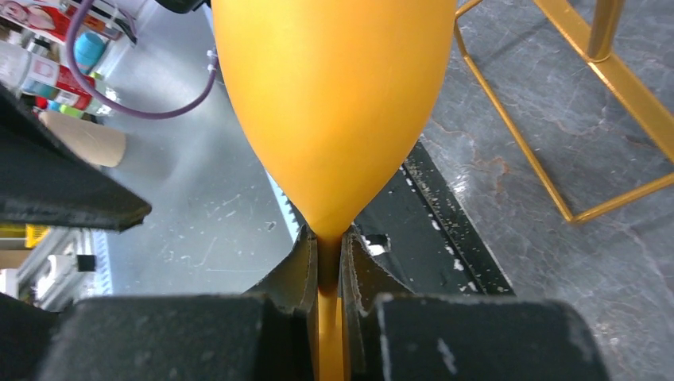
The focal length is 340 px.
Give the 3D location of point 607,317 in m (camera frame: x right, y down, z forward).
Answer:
(0.158, 0.073, 0.197)

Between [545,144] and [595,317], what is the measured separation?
111 millimetres

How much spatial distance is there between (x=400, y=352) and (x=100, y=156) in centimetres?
64.7

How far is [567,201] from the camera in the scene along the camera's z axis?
218mm

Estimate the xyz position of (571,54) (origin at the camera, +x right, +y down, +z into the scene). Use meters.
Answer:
(0.161, -0.094, 0.231)

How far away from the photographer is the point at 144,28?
0.618 m

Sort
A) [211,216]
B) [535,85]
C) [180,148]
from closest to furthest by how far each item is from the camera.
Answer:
[535,85]
[211,216]
[180,148]

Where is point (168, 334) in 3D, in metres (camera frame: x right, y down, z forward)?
(-0.016, 0.013, 0.032)

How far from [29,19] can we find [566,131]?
3.227ft

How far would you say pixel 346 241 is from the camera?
11.8 centimetres

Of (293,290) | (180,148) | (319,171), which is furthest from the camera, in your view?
(180,148)

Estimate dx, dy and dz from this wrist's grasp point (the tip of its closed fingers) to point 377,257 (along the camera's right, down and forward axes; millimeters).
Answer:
(36, 37, 133)

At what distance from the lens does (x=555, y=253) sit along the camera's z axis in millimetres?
216

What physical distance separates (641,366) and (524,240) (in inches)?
3.35

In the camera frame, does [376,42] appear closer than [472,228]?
Yes

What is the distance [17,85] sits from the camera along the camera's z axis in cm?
52.6

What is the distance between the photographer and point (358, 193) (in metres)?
0.114

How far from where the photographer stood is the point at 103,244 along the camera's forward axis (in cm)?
55.1

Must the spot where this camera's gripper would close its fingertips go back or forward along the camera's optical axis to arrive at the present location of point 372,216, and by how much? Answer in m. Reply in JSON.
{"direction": "forward", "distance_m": 0.142}

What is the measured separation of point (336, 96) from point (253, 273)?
296 millimetres

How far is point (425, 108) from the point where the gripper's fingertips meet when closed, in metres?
0.068

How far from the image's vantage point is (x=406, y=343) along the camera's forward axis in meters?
0.031

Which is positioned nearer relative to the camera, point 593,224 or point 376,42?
point 376,42

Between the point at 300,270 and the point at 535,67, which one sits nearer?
the point at 300,270

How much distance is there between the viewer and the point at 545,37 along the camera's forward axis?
0.794ft

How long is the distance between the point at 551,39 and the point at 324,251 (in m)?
0.238

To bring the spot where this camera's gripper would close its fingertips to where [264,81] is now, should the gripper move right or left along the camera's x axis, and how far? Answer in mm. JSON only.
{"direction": "left", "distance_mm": 18}
